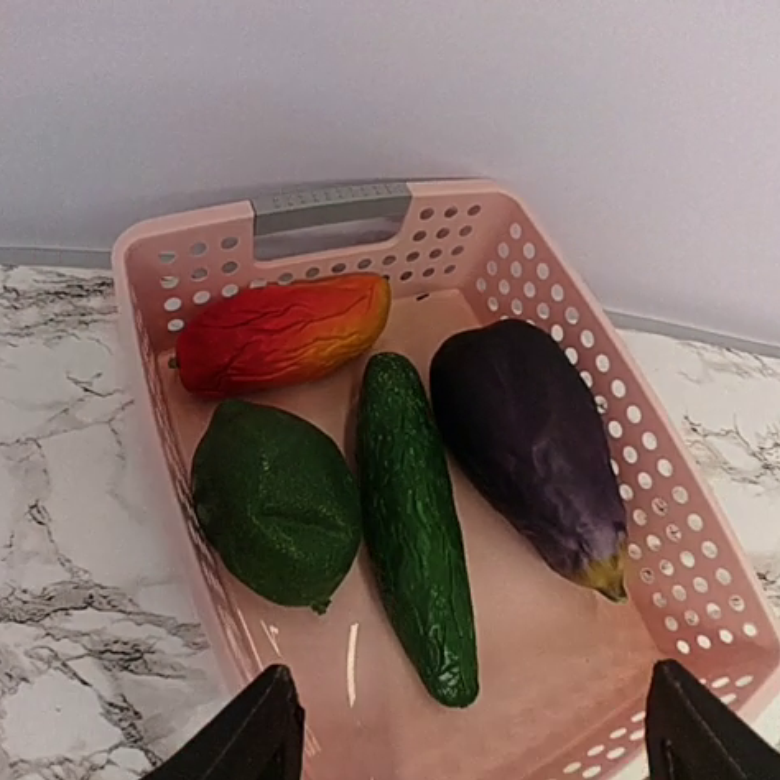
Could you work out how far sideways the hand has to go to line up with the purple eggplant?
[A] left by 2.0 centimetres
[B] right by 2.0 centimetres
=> [B] right by 2.0 centimetres
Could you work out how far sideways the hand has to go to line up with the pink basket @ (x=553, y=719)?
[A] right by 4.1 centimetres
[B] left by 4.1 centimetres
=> [A] right by 4.1 centimetres
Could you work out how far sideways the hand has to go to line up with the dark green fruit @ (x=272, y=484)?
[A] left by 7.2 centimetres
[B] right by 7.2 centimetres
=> [A] left by 7.2 centimetres
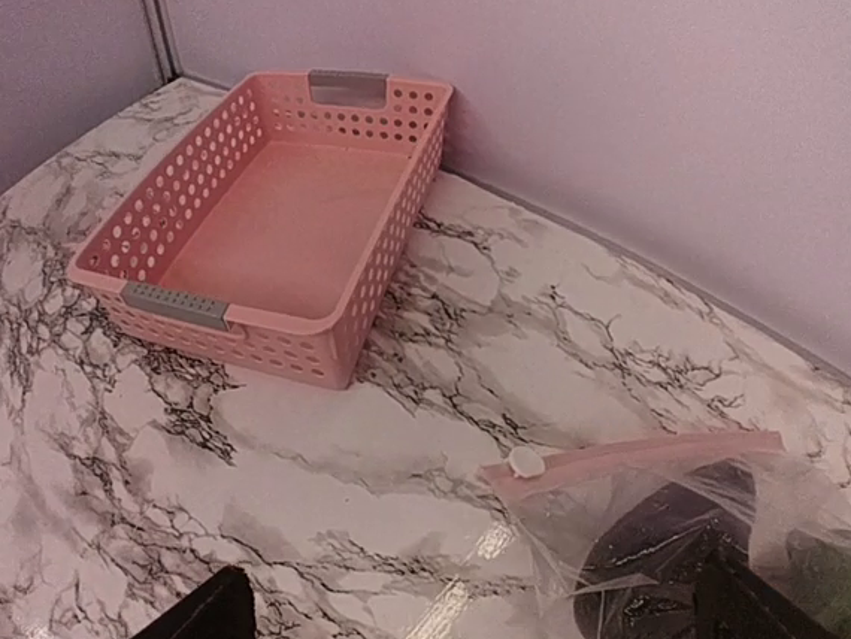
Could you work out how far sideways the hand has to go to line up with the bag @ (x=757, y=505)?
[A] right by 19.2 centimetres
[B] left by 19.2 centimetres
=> [A] right by 19.2 centimetres
